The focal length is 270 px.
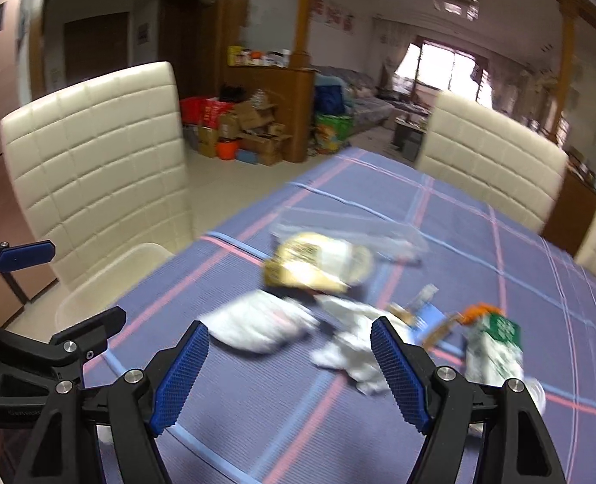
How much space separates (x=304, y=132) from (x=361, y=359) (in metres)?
2.33

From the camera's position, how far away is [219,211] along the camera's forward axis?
1660 millimetres

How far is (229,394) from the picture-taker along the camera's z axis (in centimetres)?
15.7

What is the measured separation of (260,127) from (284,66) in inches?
23.47

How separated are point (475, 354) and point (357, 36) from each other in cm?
549.1

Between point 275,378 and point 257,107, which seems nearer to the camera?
point 275,378

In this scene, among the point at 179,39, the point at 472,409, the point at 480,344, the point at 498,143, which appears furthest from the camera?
the point at 179,39

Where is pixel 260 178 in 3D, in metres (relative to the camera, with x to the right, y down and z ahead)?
(-0.292, -0.506, 2.055)

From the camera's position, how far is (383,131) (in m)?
3.73

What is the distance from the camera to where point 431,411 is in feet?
0.20

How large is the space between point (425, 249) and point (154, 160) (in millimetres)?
538

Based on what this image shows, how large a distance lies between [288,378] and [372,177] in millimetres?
375

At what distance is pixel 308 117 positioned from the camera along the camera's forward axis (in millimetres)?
2169

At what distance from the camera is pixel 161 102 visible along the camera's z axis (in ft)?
1.47

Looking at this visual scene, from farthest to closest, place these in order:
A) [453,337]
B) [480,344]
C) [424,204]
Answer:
[424,204] → [453,337] → [480,344]

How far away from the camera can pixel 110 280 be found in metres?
0.42

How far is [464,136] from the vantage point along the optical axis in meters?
0.52

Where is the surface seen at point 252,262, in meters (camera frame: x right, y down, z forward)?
(-0.045, 0.020, 0.260)

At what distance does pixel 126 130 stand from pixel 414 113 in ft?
15.79

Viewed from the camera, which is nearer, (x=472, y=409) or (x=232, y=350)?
(x=472, y=409)

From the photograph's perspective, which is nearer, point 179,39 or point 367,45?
point 179,39

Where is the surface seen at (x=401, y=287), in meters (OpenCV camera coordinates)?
(0.105, 0.046, 0.252)

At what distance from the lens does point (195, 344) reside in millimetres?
97
